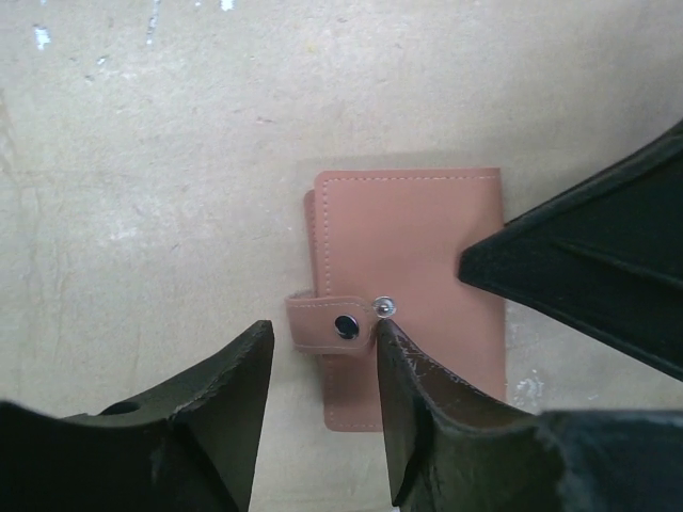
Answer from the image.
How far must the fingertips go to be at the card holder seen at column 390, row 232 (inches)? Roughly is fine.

2 in

